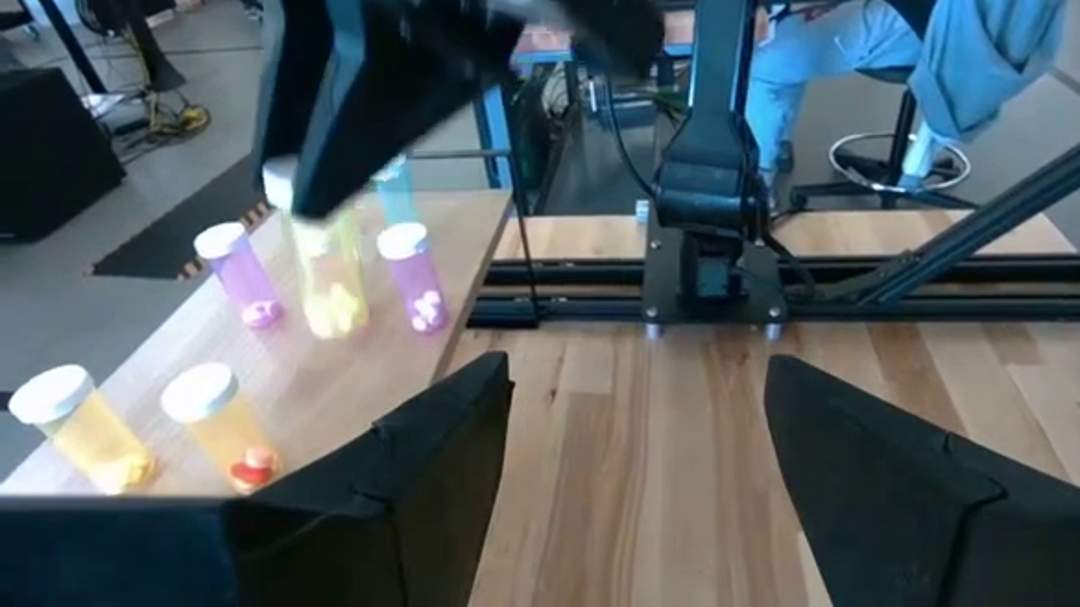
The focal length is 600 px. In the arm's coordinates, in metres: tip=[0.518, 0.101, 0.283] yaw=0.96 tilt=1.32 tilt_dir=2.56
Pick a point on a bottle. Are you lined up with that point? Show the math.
Bottle: at (60, 404)
Where the gripper would land, going straight down: below the image
Error right in the image ≈ -0.243 m
Error up in the image ≈ 0.093 m
Image right, in the arm's axes = (cos(yaw), sin(yaw)) = (cos(0.96), sin(0.96)) = (0.574, 0.819)
Image up, in the arm's axes = (-sin(yaw), cos(yaw)) = (-0.819, 0.574)
Move = error right × image right + error up × image up = -0.243 × (0.574, 0.819) + 0.093 × (-0.819, 0.574) = (-0.216, -0.146) m
New position = tip + move = (0.518, 0.101) + (-0.216, -0.146) = (0.302, -0.045) m
Distance to move = √((-0.216)² + (-0.146)²) = 0.261 m
Lined up (within 0.02 m)? 0.261 ≥ 0.02, so no
